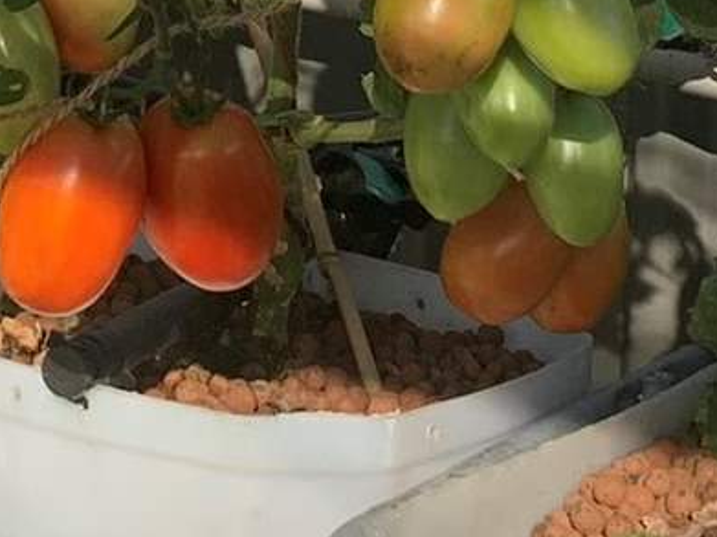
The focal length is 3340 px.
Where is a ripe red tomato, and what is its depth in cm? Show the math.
Location: (70, 215)
Opposite edges: (32, 310), (114, 121)
Size in the image = √((114 − 32)² + (310 − 121)²) = 206 px
Physical size ≈ 8.0 cm
Distance from the camera = focal length × physical size ÷ size in the image = 3340 × 8.0 ÷ 206 = 129.7 cm
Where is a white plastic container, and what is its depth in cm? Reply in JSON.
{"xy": [147, 451], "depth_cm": 134.7}
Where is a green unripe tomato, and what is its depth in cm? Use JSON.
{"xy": [574, 11], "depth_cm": 116.5}
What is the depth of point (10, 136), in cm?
133.7
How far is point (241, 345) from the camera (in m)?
1.457
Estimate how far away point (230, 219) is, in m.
1.311
